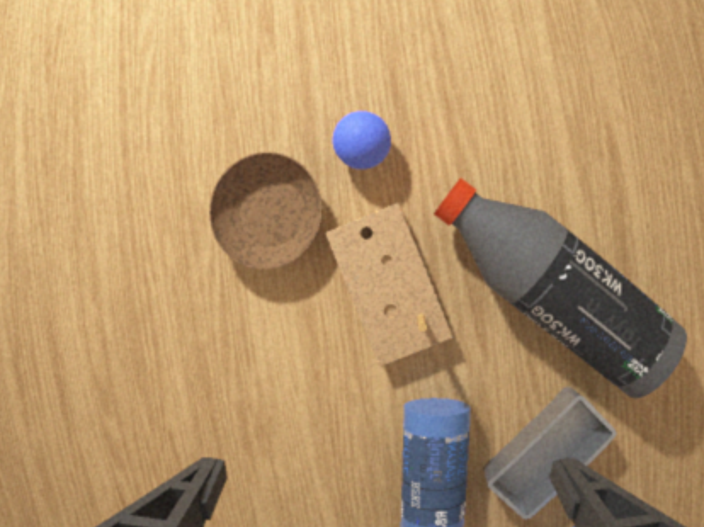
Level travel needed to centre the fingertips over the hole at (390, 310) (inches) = 1
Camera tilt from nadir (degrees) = 7
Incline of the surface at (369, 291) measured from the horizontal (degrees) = 0
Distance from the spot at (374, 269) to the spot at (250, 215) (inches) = 4
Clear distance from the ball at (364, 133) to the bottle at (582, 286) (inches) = 2
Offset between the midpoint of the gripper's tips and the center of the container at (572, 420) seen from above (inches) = 5
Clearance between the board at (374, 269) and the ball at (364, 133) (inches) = 1
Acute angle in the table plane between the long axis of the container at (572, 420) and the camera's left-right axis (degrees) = 46
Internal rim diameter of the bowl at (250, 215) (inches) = 3
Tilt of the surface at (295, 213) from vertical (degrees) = 89
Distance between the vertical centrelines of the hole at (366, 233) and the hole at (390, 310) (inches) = 2
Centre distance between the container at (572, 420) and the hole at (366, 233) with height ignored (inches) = 8
